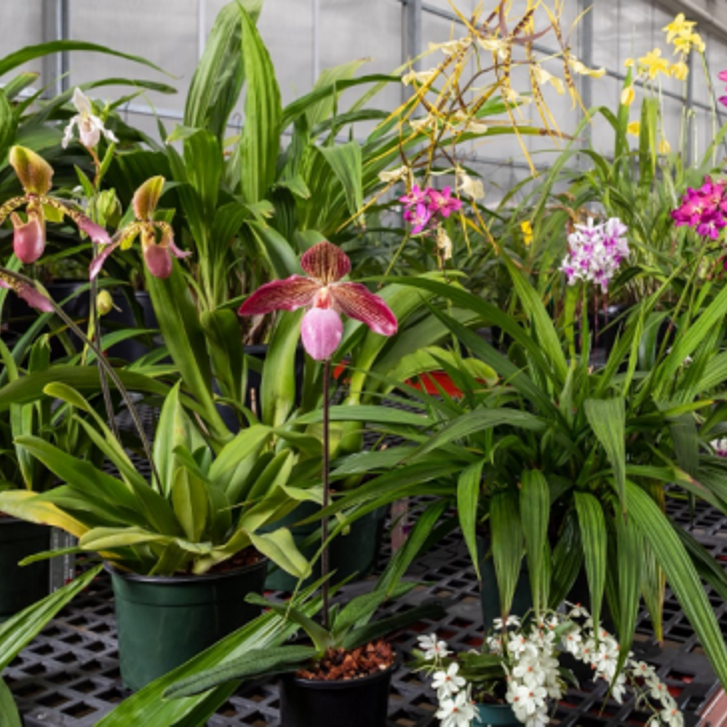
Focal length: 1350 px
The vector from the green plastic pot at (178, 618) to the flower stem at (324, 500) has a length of 19.2 cm.
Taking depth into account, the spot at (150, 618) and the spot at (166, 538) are 7.1 cm apart.
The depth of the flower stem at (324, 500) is 111.3 cm.
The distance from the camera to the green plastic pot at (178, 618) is 118.7 cm.
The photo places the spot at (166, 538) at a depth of 120.7 cm.
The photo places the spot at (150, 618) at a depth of 118.6 cm.
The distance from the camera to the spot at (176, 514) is 124.7 cm.
